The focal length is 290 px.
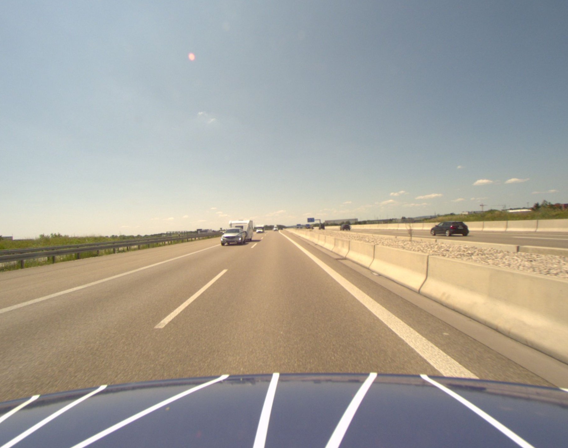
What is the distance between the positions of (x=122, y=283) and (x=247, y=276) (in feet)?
13.4

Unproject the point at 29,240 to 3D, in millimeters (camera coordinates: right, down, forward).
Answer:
(-29739, 1883, 32681)

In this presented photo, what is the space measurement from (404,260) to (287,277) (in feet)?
12.1

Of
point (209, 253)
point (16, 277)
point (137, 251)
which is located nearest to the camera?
point (16, 277)

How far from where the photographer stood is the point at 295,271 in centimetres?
1044

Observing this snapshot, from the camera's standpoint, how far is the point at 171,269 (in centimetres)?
1198

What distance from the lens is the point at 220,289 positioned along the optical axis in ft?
25.6

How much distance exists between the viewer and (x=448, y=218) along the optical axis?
47722 mm

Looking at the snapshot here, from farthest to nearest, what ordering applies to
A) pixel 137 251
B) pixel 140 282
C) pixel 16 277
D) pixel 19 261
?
pixel 137 251, pixel 19 261, pixel 16 277, pixel 140 282

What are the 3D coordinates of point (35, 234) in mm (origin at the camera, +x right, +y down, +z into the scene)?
(-29978, 1222, 33814)

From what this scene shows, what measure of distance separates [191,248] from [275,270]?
15676mm

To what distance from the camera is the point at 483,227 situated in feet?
77.1

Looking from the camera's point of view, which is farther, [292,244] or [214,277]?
[292,244]

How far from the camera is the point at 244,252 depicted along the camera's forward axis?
19.0 m

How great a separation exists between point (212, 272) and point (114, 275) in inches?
149

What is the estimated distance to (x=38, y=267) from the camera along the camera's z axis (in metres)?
14.3

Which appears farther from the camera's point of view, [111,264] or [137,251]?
[137,251]

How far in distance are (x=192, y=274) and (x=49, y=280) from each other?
5275 mm

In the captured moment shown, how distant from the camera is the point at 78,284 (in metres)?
9.31

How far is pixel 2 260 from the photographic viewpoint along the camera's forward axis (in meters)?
12.7

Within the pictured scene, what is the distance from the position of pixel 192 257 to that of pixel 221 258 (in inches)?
81.0

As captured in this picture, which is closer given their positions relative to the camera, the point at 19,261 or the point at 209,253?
the point at 19,261

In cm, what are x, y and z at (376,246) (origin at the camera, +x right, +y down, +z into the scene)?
(350, 88, 1111)
